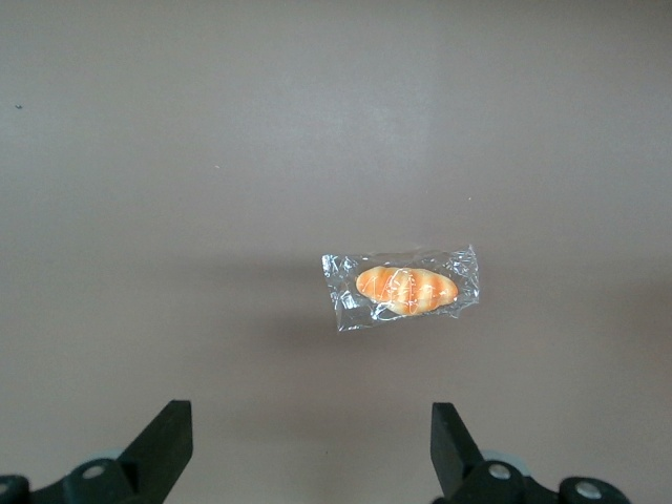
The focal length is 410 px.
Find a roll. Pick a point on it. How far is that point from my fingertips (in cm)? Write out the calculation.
Where the fingertips would meet: pixel (308, 388), depth ≈ 16.3 cm
Roll: pixel (401, 289), depth ≈ 52.0 cm
Ahead = object depth - fingertip depth = 52.0 - 16.3 = 35.7 cm
Right of the fingertips ≈ 9.2 cm
Down from the fingertips ≈ -1.2 cm
Straight-line distance = sqrt(ahead^2 + right^2 + down^2) = sqrt(35.7^2 + 9.2^2 + (-1.2)^2) = 36.9 cm
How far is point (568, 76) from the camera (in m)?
0.507
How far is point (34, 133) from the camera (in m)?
0.524
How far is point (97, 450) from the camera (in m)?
0.607
